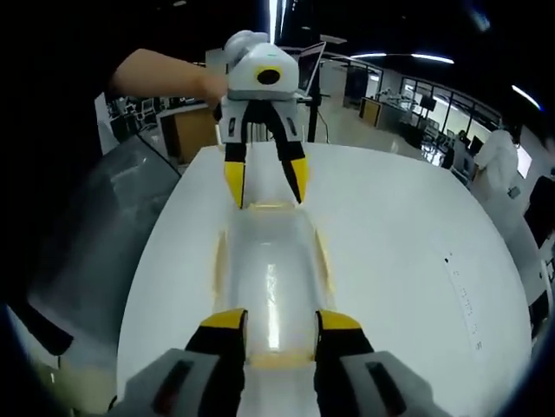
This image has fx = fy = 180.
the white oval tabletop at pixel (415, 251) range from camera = 27 cm
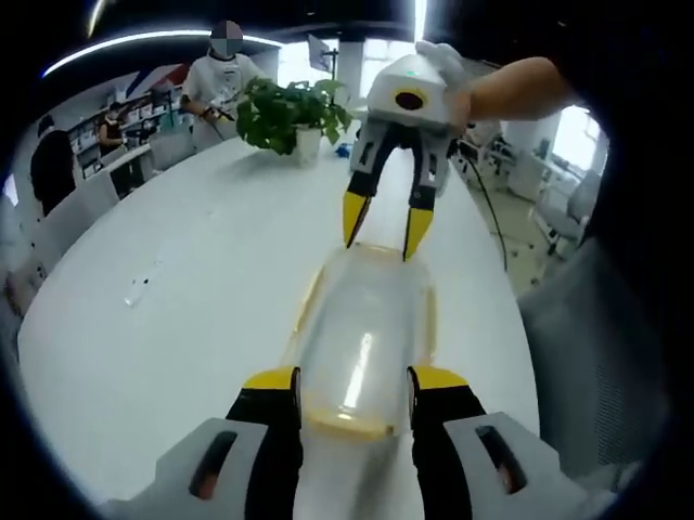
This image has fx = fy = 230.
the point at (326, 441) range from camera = 15 cm
